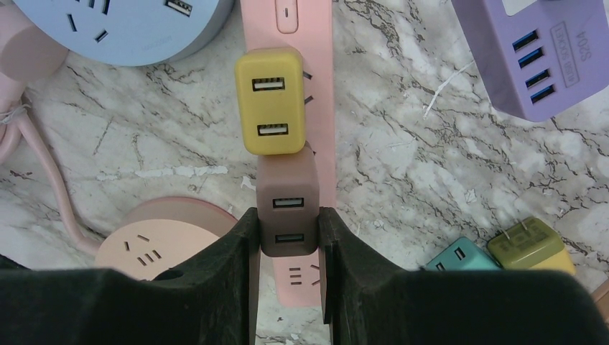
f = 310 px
Question: Would you say the yellow plug at pixel (269, 67) is narrower than 1.4 centimeters? (yes/no)
Answer: no

Question: Is the measured width of the brown USB charger plug at pixel (288, 183) above 1 centimeter? (yes/no)
Answer: yes

Question: What should the robot do to move the yellow plug at pixel (269, 67) to where the brown USB charger plug at pixel (288, 183) is? Give the distances along the camera's left/right, up/down and forward/back.
Answer: right: 0.7 centimeters, down: 4.3 centimeters and forward: 0.7 centimeters

